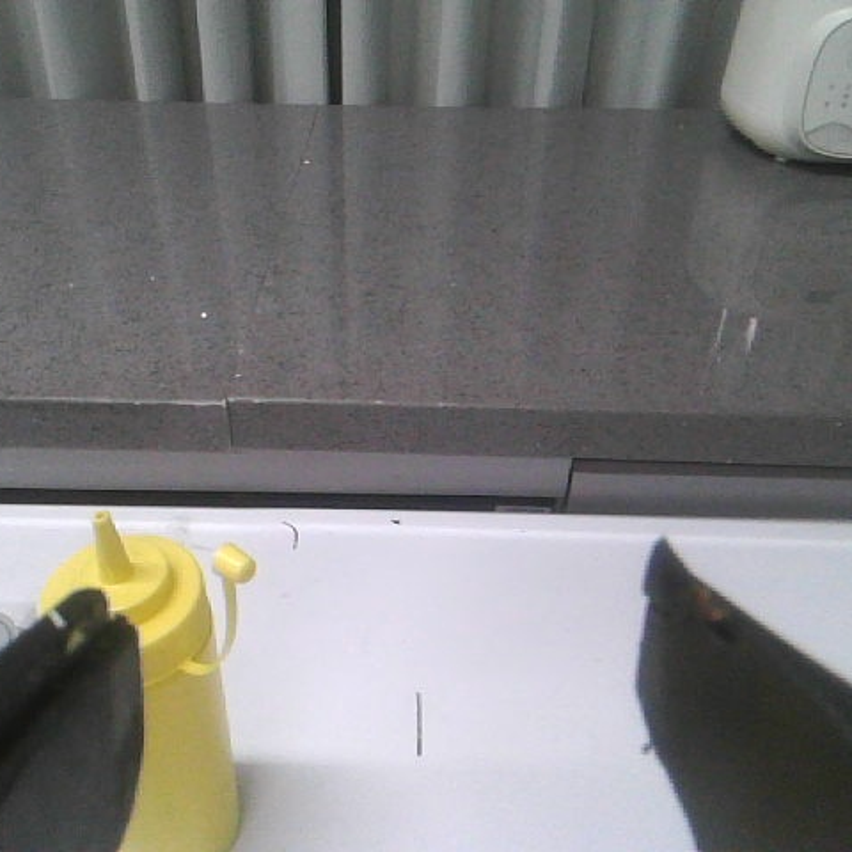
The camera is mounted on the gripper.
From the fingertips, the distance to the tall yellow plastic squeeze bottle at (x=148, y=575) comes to 8.7 in.
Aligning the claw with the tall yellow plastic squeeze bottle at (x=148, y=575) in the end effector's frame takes 3.3 in left and 3.9 in down.
